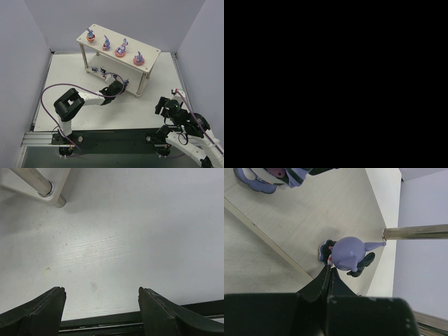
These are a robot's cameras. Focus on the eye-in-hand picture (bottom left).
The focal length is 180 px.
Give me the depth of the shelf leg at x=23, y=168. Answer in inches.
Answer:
9.1
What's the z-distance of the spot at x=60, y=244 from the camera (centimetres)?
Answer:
36.1
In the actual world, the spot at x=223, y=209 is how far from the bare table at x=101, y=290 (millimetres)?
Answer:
258
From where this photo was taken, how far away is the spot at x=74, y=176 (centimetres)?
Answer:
37.1
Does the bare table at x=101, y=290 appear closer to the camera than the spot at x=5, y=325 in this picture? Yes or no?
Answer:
No.
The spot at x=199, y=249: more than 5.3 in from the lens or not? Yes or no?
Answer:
Yes.
